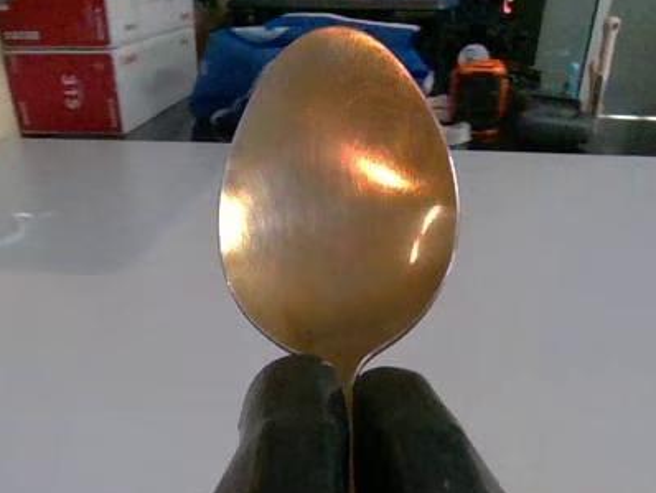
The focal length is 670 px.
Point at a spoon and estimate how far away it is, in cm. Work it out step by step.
Location: (338, 205)
Opposite edges: (244, 312), (422, 98)
Span in the image = sqrt((422 - 244)^2 + (312 - 98)^2) = 278 px
Real span: about 5.0 cm
Distance from the camera = focal length * real span / span in the image = 670 * 5.0 / 278 = 12.1 cm
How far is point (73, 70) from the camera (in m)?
0.85
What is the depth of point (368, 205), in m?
0.12
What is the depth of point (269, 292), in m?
0.12
